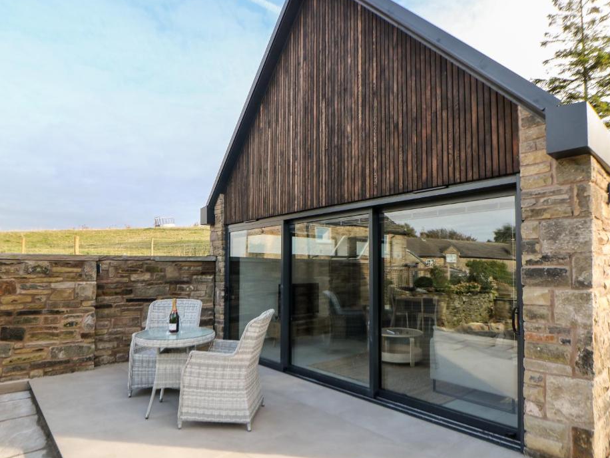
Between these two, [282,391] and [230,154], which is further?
[230,154]

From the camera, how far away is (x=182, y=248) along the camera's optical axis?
15.9 metres

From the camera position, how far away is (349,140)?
486cm

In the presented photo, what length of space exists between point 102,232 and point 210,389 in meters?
20.6

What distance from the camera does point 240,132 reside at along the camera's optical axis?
684 cm

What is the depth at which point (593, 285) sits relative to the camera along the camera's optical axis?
296 cm

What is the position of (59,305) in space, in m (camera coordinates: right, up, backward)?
(-3.45, -1.07, -5.69)

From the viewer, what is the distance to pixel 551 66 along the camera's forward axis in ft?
39.1

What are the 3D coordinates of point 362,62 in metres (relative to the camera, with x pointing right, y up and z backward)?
(0.68, 1.97, -4.77)

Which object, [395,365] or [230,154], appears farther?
[230,154]

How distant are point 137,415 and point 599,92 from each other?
1331 cm

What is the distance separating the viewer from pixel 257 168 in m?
6.52

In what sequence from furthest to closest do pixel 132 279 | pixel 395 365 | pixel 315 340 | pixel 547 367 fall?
pixel 132 279 → pixel 315 340 → pixel 395 365 → pixel 547 367

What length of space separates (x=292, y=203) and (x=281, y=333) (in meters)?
1.88

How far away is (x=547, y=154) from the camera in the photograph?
3.10 metres

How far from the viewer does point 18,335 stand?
5.38 meters

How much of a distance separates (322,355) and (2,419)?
355 cm

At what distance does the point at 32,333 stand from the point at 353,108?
5176mm

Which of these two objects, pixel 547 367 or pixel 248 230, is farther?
pixel 248 230

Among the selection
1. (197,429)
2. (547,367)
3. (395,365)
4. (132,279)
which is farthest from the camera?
(132,279)

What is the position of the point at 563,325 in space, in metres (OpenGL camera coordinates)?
(1.90, -0.71, -3.05)

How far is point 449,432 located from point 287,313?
2.73 meters

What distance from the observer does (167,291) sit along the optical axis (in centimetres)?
676
